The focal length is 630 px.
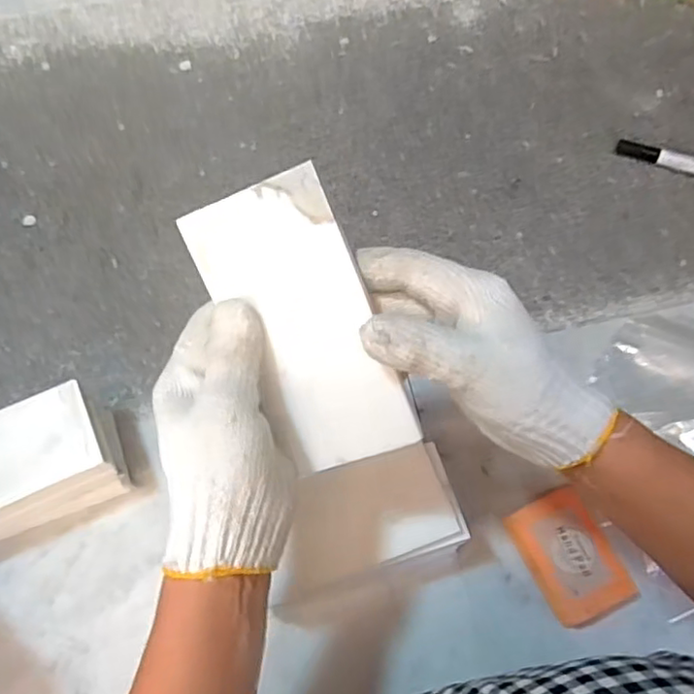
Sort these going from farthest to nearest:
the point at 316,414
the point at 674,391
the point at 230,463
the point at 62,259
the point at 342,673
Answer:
the point at 62,259
the point at 674,391
the point at 342,673
the point at 316,414
the point at 230,463

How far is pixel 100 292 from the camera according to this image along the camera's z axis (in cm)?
63.6

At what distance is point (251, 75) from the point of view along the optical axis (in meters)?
0.757

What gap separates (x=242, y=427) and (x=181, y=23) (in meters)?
0.675

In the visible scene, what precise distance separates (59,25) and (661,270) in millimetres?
746

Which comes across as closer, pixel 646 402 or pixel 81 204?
pixel 646 402

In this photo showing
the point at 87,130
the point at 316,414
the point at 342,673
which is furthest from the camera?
the point at 87,130

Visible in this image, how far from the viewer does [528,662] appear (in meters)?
0.475

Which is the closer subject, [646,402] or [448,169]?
[646,402]

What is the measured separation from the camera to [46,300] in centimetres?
63.2

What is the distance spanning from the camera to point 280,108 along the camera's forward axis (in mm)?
728

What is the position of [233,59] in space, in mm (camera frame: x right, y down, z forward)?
(-135, -337, 769)

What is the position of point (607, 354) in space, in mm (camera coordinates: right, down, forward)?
(236, 9, 575)

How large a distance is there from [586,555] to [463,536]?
0.117 m

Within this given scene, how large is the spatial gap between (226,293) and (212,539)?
0.397 feet

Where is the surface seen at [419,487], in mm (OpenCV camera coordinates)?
(51, 101, 442)

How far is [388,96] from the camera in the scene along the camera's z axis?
735 mm

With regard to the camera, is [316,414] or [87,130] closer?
[316,414]

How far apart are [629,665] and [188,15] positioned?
825mm

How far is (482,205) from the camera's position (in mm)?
670

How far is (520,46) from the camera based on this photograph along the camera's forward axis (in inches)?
30.01

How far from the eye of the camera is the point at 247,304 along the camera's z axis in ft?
1.045

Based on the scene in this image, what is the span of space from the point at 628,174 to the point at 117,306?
54.7cm
